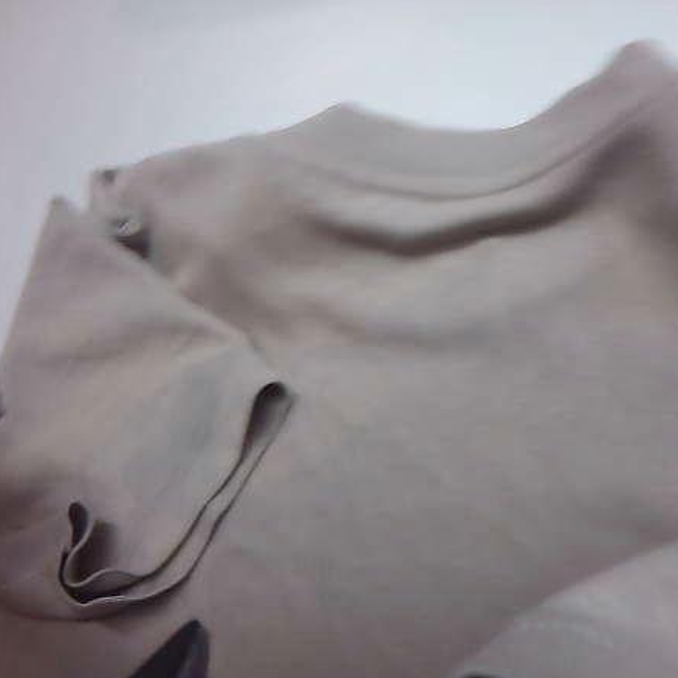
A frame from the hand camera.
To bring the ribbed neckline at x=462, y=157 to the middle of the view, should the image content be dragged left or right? Left.
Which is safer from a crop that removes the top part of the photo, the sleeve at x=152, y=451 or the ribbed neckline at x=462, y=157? The sleeve.
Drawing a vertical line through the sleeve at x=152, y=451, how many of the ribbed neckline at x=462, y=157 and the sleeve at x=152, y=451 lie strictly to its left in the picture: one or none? None.
